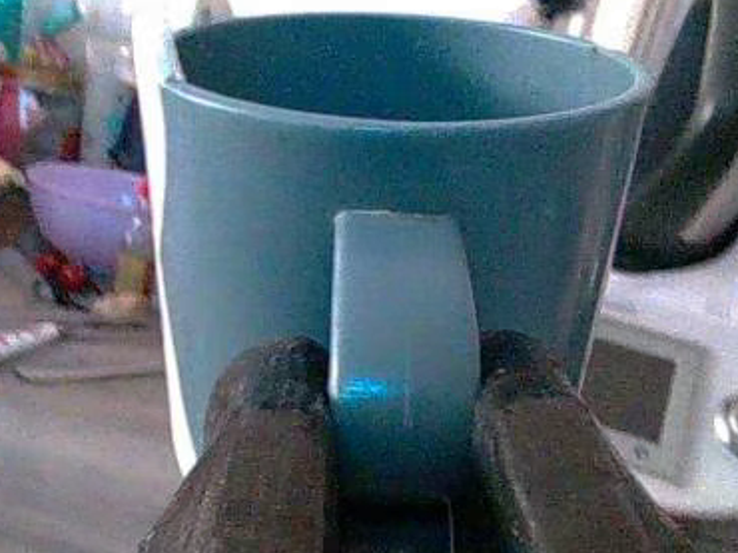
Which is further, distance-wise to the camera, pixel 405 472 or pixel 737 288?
pixel 737 288

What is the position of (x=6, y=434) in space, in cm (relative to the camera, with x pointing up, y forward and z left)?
(-6.8, 33.5, 15.6)

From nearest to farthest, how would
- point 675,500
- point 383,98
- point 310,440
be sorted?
point 310,440
point 383,98
point 675,500

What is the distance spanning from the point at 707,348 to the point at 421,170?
39.1 centimetres

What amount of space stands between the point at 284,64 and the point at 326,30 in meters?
0.011

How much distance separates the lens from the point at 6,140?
0.691 m

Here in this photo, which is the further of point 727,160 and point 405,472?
point 727,160

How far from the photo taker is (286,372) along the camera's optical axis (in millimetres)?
85

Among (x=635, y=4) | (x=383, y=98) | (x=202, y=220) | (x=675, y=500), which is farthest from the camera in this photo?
(x=635, y=4)

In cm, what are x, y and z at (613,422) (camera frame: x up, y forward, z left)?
(-7.5, 41.4, -12.4)

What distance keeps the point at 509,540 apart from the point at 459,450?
14 mm

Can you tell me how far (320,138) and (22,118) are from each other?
67.6 centimetres

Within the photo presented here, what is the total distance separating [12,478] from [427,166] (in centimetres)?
27.4

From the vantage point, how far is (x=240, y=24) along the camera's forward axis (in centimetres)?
15.1

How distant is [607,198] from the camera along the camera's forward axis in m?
0.115

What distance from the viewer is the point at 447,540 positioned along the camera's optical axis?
0.080 m

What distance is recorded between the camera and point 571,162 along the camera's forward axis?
0.336 ft

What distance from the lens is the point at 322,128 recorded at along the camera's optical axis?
0.301ft

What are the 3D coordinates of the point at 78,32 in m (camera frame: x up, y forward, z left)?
(0.216, 0.713, 0.258)

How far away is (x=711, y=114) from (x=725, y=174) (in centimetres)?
3.5

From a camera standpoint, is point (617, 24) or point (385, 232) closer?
point (385, 232)

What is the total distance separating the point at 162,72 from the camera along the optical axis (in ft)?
0.359

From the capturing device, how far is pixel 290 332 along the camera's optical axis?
0.106 m
